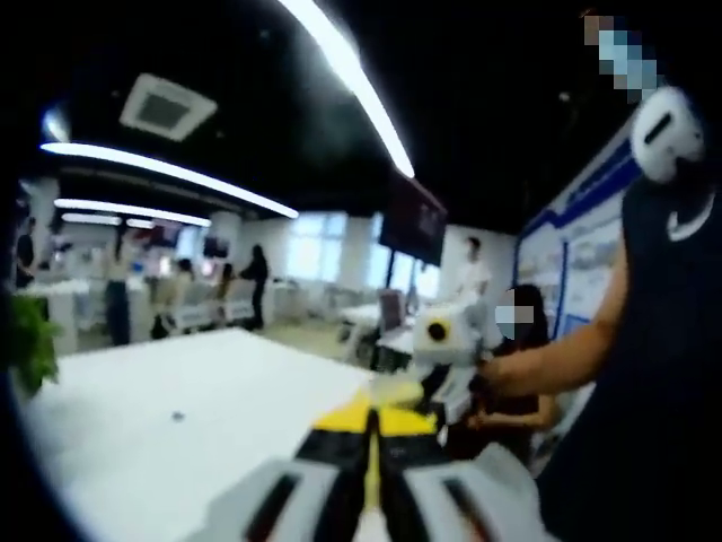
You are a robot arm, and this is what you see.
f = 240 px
I'd like the distance from the camera to the white table at pixel (192, 418). Report lengths in meters. 0.39 m.
Which is nearer to the camera, would you say: the surface at (387, 226) or the surface at (258, 210)? The surface at (387, 226).
Check whether the distance from the camera to the surface at (310, 402) is below 0.3 m. (Y/N) N.
How far is the surface at (345, 303) from me, looking through this camera? Report lengths in meters. 4.41 m.
Please report the distance between the lens and the surface at (276, 226). Report lengths in meters. 5.10 m.
what is distance of the surface at (283, 269) to the camera
Report lengths in meters. 4.94 m.
how far is the white table at pixel (192, 418) from the surface at (387, 226) in real life
Report lengths in meters. 0.89 m.
